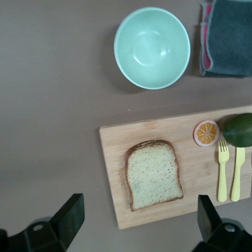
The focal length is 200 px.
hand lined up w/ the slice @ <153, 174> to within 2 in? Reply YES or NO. NO
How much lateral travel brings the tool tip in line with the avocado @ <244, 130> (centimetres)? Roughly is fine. 18 cm to the right
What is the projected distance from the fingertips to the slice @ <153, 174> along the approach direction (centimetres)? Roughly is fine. 24 cm
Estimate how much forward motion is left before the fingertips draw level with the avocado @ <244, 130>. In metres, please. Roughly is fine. 0.22 m
